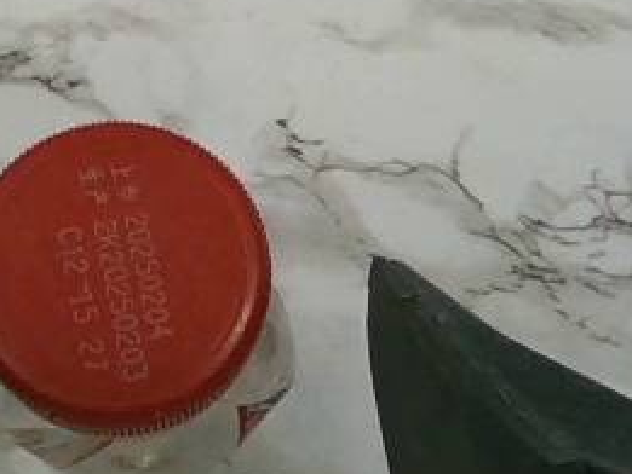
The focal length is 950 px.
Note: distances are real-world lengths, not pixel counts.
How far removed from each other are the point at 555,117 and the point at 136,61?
0.430 feet

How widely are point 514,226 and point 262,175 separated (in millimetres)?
75

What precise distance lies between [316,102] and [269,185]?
32 mm

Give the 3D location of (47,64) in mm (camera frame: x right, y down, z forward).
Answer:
(-85, -55, 291)

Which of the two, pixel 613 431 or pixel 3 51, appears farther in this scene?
pixel 3 51

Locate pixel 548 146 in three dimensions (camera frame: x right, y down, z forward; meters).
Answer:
(0.069, -0.028, 0.297)

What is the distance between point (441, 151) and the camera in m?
0.293

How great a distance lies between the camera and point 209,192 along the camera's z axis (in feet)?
0.392

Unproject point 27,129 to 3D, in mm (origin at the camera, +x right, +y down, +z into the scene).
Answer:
(-88, -33, 281)

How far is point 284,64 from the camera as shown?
299mm

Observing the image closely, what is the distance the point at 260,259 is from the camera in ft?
0.392

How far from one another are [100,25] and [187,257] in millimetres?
202

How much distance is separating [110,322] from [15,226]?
0.017 meters

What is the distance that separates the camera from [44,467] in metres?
0.246

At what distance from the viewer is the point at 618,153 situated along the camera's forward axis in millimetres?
298

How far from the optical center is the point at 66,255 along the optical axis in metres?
0.115

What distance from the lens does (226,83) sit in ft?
0.966

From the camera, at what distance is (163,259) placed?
0.381 feet

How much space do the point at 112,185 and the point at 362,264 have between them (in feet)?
0.536
